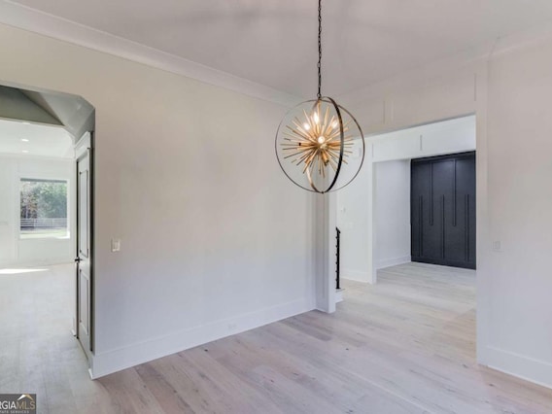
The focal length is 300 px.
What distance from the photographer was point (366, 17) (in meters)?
2.46

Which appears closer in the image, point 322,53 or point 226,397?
point 226,397

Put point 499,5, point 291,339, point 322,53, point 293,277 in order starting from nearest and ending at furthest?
1. point 499,5
2. point 322,53
3. point 291,339
4. point 293,277

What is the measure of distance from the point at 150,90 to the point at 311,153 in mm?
1956

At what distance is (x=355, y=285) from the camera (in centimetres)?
607

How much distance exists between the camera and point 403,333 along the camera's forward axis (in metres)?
3.71

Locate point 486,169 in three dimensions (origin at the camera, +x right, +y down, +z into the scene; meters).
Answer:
(2.08, -0.37, 2.92)

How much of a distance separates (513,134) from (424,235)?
5778 millimetres

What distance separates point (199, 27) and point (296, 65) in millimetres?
1140

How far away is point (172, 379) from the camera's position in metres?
2.79

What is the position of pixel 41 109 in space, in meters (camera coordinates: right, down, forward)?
(-2.88, -1.20, 3.85)

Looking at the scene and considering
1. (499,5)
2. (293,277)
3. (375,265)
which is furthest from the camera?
(375,265)

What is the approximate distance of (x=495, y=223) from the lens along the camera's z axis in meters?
2.88

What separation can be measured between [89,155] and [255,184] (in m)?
1.82

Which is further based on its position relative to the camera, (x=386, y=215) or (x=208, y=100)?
(x=386, y=215)

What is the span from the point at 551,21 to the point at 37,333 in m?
6.31

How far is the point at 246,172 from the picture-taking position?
12.8 ft

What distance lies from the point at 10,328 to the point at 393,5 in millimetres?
5630

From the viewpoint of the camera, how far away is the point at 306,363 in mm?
3020

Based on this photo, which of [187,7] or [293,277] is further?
[293,277]

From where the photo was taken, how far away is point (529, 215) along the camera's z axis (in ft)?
8.78

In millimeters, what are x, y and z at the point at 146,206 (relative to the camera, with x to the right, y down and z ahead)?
(-1311, -4, 3130)

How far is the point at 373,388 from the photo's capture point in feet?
8.50
